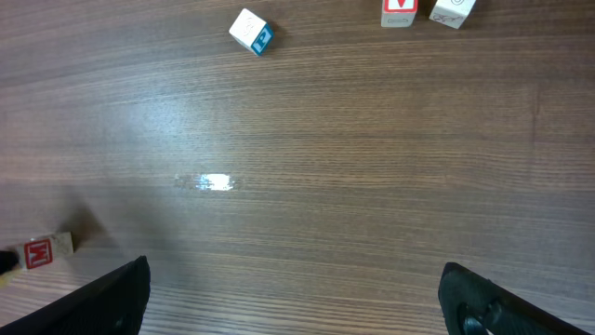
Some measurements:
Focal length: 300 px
Which direction, as seen by the camera, would carry the blue-marked cube at pixel [251, 31] away from the cream cube at pixel [403, 15] rather than toward it: right or left?

left

If the photo were rotated 180 degrees, would the cream cube at pixel [403, 15] be to the left or right of the blue-marked cube at pixel [251, 31]?

left

